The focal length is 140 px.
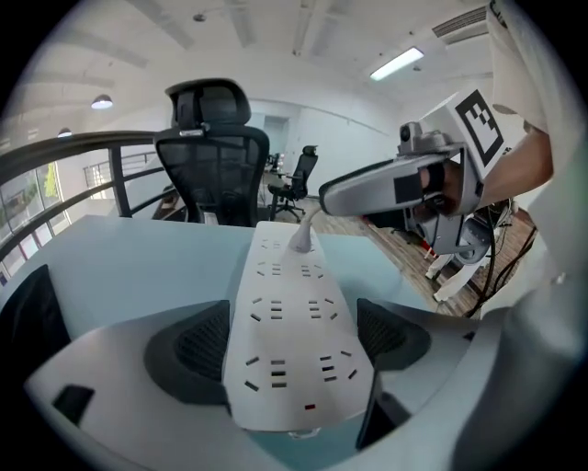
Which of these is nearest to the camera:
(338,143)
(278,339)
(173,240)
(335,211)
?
(278,339)

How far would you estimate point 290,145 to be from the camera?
11.424 feet

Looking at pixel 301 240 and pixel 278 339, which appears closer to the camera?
pixel 278 339

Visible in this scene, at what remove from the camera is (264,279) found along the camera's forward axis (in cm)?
11.2

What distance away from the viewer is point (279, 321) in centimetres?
8.8

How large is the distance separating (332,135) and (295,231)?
3656 mm

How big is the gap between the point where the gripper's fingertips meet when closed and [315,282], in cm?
1.4

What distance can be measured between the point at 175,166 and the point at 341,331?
2.495 feet

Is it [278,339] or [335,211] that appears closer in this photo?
[278,339]

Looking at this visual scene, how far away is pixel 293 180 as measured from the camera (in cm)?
196.7

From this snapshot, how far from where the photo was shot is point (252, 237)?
22.8cm

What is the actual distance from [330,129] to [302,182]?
6.579 feet

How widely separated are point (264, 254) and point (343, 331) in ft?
0.311

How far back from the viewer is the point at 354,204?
10.9 cm

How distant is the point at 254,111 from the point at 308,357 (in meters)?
4.778

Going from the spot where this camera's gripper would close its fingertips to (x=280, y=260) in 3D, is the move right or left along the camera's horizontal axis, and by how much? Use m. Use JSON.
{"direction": "left", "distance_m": 0.023}

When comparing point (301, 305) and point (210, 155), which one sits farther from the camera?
point (210, 155)

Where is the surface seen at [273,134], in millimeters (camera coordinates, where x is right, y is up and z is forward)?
(-667, 2848, 3501)

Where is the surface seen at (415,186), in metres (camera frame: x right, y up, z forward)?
(0.090, 0.035, 0.082)

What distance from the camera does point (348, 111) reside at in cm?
255.0

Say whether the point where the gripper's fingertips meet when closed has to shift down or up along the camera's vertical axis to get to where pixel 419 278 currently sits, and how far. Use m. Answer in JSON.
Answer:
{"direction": "down", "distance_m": 0.565}

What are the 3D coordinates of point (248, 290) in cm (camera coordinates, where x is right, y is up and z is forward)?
(-3.8, -4.6, 10.3)

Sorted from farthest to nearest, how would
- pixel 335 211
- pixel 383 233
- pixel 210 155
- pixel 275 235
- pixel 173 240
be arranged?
pixel 383 233, pixel 210 155, pixel 173 240, pixel 275 235, pixel 335 211

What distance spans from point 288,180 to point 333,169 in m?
1.726

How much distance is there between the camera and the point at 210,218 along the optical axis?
0.615m

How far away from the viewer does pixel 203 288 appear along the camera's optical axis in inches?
4.95

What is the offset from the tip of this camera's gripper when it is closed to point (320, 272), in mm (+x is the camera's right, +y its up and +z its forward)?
(14, 17, 12)
